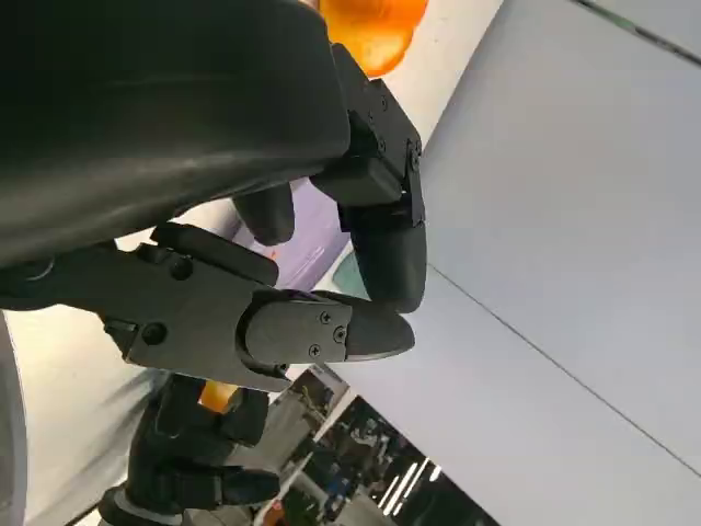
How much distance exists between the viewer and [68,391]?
0.240 metres

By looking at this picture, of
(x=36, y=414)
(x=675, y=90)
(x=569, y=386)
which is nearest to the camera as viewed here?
(x=36, y=414)

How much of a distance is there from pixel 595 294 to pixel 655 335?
0.267 ft

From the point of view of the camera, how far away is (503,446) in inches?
26.91

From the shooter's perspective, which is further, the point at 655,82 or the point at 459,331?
the point at 459,331

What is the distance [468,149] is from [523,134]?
7.5 centimetres

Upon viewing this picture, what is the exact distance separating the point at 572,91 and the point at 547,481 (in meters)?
0.560

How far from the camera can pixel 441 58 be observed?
473mm

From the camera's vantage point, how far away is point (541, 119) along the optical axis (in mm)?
526

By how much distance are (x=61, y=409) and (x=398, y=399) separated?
0.620 metres

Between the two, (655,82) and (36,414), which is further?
(655,82)

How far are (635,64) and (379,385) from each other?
0.621 meters

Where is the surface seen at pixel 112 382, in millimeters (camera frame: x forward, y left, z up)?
(273, 156, -76)

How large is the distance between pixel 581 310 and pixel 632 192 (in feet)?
0.527

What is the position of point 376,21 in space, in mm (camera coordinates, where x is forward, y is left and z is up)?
(246, -11, 140)

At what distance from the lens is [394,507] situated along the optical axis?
2.503 metres

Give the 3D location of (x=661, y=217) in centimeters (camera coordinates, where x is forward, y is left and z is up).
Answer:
(48.1, -34.3, 5.3)

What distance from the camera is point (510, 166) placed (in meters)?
0.561

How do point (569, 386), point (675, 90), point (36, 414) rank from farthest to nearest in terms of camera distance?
1. point (569, 386)
2. point (675, 90)
3. point (36, 414)

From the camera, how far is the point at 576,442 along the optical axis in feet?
1.998

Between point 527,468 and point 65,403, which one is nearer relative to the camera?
point 65,403

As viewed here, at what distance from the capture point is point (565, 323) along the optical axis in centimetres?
57.4

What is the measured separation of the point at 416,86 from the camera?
46.1 centimetres
